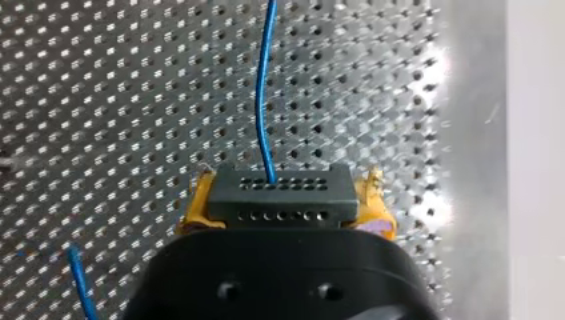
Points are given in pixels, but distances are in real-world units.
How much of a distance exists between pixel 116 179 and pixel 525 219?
1.102 feet

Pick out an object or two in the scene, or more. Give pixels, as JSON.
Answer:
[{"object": "blue cable", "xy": [261, 94]}]

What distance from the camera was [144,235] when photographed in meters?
0.33

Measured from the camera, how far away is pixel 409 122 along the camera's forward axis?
0.33 metres

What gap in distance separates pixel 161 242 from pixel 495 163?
0.28 meters

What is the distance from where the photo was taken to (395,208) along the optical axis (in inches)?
12.77

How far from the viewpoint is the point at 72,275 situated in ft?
1.10

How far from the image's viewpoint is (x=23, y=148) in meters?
0.34

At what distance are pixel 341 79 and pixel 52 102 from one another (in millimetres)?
244

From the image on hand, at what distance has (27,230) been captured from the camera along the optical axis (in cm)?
33.8

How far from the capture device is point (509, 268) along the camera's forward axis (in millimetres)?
319

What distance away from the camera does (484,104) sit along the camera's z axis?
1.057 feet

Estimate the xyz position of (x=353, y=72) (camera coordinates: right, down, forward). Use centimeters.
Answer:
(5.9, -7.5, 32.7)

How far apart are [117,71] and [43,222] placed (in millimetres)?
143

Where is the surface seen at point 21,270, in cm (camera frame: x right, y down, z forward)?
(-22.1, 9.0, 34.0)
